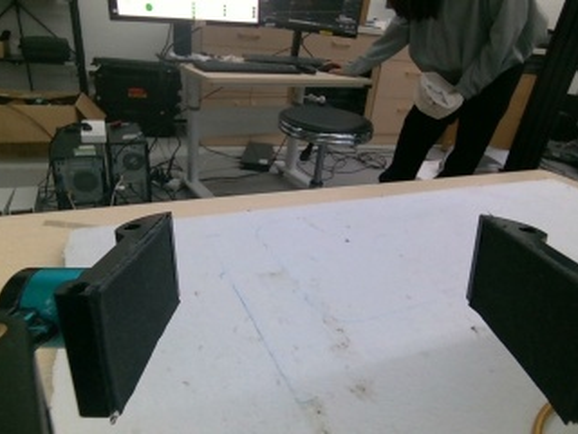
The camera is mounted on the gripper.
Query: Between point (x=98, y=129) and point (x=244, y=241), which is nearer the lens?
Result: point (x=244, y=241)
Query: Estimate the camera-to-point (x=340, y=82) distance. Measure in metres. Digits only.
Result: 1.66
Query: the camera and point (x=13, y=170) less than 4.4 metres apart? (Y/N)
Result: Y
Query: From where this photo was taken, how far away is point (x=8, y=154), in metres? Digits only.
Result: 2.27
